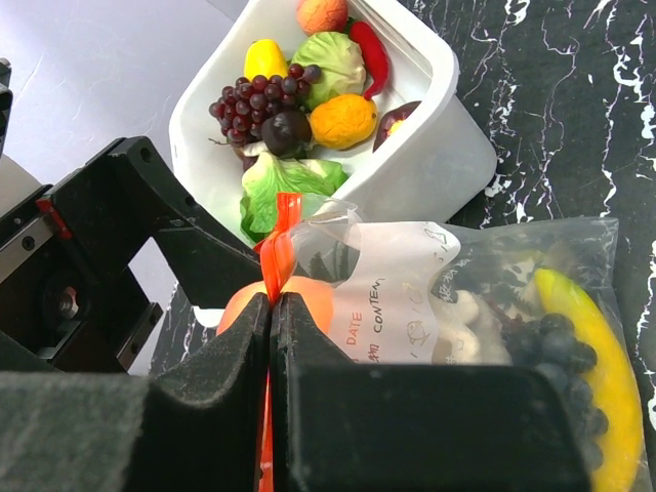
Question: Less than 13 inches from the camera: is that where the spot at pixel <336, 108> is?
Answer: No.

Question: How far back from the lens is the spot at pixel <372, 63>, in inches? A rough figure will do.
Answer: Somewhere near 22 inches.

Question: Depth ordering question: the spot at pixel <611, 49> in front of the spot at pixel <653, 190> relative to the camera?
Answer: No.

Question: Camera-to-spot at pixel <154, 257> range, in inches? A rough figure will do.
Answer: Maybe 32 inches.

Question: What's the depth to the spot at pixel <492, 318>, in inches? A rough figure will do.
Answer: The depth is 12 inches.

Question: From where this photo was taken, how far away is the spot at pixel <218, 350>, in inches? A rough figure will do.
Answer: It's roughly 4 inches from the lens.

Question: Estimate how far the spot at pixel <492, 318> lies from the spot at pixel <218, 350> in the physical scene. I need it in inches. A rough figure will do.
Answer: I get 10 inches.

